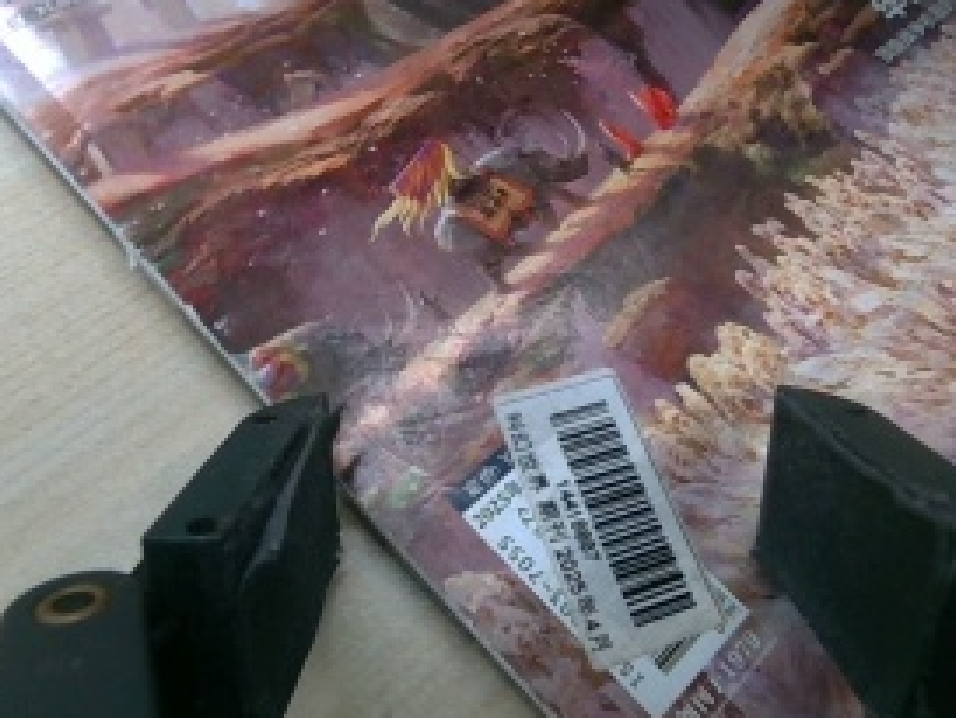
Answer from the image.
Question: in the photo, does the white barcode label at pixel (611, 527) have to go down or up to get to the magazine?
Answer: up

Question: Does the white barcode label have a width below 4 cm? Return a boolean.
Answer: true

